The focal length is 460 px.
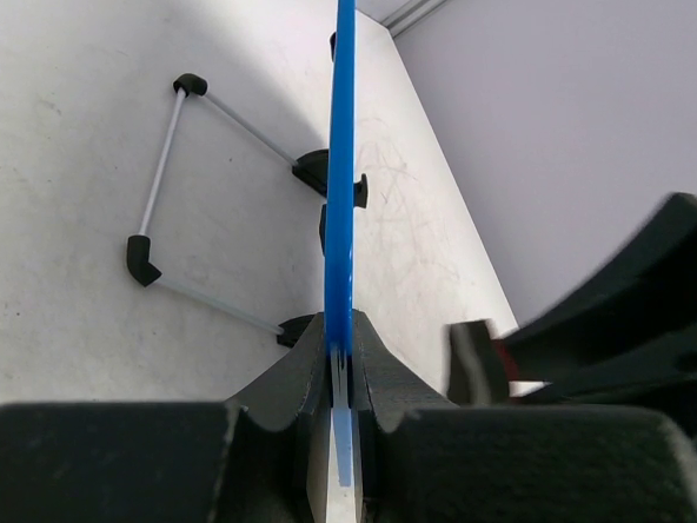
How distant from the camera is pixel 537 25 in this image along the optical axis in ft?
2.32

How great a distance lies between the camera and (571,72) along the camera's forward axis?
0.69 metres

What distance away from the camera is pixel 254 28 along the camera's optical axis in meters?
0.40

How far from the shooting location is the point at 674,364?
168 millimetres

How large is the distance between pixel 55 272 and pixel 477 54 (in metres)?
0.74

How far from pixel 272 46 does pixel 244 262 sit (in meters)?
0.23

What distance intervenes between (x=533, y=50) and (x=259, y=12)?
479 millimetres

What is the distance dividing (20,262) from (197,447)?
194 mm

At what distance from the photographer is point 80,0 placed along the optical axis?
0.26m

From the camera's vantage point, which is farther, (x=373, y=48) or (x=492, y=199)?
(x=492, y=199)

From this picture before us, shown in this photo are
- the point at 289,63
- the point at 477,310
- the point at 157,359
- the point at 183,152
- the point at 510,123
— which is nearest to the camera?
the point at 157,359

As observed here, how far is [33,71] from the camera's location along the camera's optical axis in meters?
0.22

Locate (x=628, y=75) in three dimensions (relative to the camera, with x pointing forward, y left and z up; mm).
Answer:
(660, -400, 265)

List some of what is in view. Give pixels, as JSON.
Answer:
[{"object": "wire stand", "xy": [159, 167]}]

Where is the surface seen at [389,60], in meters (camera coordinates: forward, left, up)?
(0.714, -0.062, 0.309)

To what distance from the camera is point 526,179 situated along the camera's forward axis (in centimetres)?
74.5

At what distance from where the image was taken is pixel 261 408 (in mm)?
74

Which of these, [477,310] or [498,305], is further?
[498,305]
